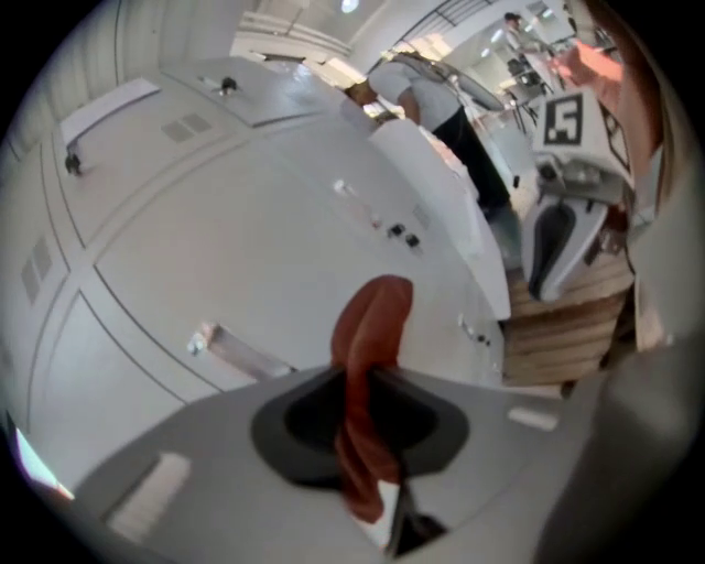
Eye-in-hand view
**Find the distance between the cloth at column 369, row 332 and the door at column 221, row 243. Give it in mm. Just the number.**
173

**Q: distance between the metal handle at column 237, row 351 and pixel column 379, row 131? Give it in mm. Just the number.**
609

**Camera-to-door at column 221, row 243 range? Give it in mm. Just the number.**
147

**From the camera, how far is the cloth at column 369, row 332? Give it in mm. Just the number.**
103

**Given 140 millimetres, is pixel column 293, row 184 nearer the camera than that?**
no

**Give me the range from the camera to the metal handle at column 237, row 351. Give it in mm. Just the number.**
134

**What's the camera depth reading for pixel column 427, row 311? Give it in mm. Just the number.**
324

